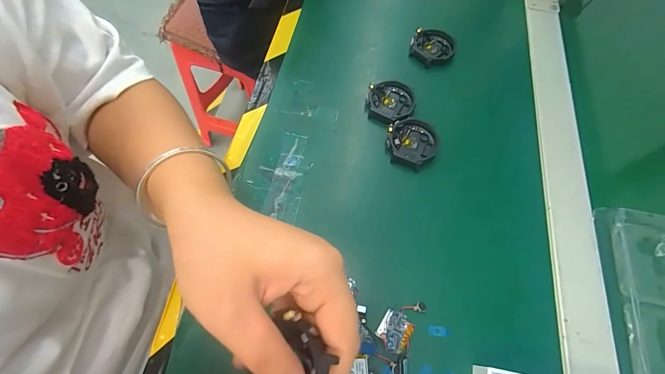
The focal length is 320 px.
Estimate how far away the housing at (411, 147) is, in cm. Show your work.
Endpoints: (413, 118), (414, 170)
Real size: about 5.1 cm
Apparent size = sqrt((414 - 413)^2 + (170 - 118)^2) = 52 px
Distance = focal length * real size / apparent size = 320 * 5.1 / 52 = 31.4 cm
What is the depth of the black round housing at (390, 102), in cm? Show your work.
Endpoints: (365, 104), (415, 104)
Real size: about 5.3 cm
Apparent size = 415 - 365 = 50 px
Distance = focal length * real size / apparent size = 320 * 5.3 / 50 = 33.9 cm
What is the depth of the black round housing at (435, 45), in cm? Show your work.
Endpoints: (409, 47), (455, 47)
Real size: about 5.4 cm
Apparent size = 455 - 409 = 46 px
Distance = focal length * real size / apparent size = 320 * 5.4 / 46 = 37.6 cm
